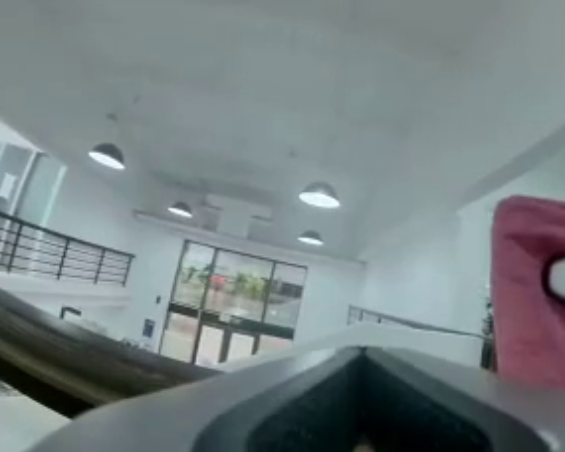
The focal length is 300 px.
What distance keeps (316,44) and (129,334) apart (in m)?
7.497

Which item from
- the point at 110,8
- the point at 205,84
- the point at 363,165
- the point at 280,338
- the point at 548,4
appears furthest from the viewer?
the point at 280,338

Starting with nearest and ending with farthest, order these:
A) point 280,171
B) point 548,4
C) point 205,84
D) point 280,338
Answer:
point 548,4 → point 205,84 → point 280,171 → point 280,338

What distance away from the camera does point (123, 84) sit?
410.6cm

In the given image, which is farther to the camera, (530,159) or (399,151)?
(399,151)

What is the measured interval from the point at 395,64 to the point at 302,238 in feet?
13.342

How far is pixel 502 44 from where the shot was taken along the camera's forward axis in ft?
5.477

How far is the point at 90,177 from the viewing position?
18.423 feet

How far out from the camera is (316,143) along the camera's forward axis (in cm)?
457.4

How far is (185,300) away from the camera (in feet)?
24.887

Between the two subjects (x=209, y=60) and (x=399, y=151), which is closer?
(x=209, y=60)

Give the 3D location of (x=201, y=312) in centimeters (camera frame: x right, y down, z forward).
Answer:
(-204.8, 212.5, 749.9)

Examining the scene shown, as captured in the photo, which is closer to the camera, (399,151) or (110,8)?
(110,8)

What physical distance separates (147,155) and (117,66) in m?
2.341

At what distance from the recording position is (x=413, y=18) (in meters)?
2.200

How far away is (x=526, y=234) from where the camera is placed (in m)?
0.125

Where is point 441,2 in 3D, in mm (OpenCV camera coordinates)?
(1277, -1964, 1944)

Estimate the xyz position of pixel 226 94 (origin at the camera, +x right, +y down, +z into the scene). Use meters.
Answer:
(-0.815, -1.788, 3.979)

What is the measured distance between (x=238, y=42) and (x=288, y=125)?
4.898 ft

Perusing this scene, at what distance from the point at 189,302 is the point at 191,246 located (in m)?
1.397

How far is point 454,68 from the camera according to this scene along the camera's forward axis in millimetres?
2511

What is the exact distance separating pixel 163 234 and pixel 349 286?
4.937 m

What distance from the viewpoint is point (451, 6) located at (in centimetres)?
193.3
